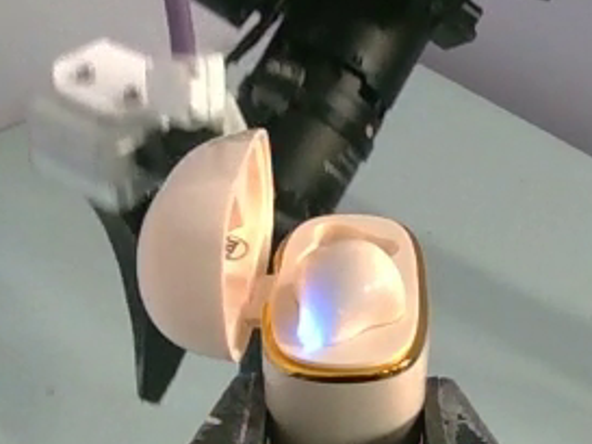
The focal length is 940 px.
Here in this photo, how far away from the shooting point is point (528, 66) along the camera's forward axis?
0.999 m

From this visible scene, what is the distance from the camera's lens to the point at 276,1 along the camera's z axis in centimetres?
37.3

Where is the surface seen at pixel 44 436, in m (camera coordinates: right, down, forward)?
(-0.146, 0.126, 0.550)

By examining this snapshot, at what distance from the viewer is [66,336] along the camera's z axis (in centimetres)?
61.7

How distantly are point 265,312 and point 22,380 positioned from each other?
49.5 cm

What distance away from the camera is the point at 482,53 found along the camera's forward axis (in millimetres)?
1031

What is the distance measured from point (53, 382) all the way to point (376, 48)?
328mm

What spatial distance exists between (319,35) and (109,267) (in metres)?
0.358

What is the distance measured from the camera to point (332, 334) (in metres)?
0.120

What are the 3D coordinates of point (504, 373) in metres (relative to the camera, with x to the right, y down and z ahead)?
(0.149, 0.109, 0.653)

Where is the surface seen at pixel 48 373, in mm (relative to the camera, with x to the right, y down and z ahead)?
(-153, 95, 590)

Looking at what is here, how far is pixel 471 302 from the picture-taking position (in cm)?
71.0

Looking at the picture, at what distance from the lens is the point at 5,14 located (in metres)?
0.746

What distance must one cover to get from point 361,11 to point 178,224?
0.860ft

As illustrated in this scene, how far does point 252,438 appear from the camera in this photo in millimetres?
116

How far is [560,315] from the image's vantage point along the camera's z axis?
714 mm
